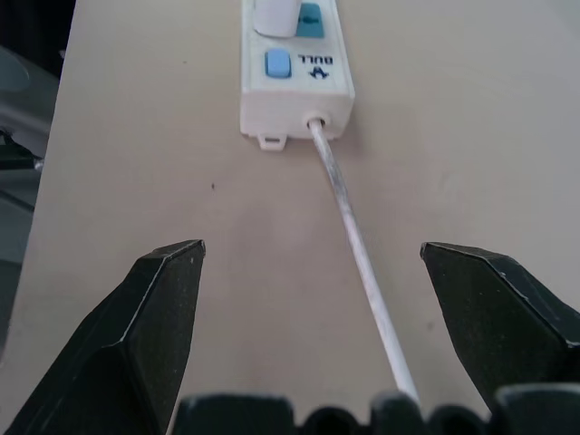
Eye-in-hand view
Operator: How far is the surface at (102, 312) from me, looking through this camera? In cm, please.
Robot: 6.3
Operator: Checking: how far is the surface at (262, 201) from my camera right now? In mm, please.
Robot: 184
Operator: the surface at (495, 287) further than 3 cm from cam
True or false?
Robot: True
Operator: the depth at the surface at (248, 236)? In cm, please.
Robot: 17.1
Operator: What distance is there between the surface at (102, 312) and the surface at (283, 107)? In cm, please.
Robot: 14.2
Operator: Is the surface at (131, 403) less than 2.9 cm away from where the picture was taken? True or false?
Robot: False
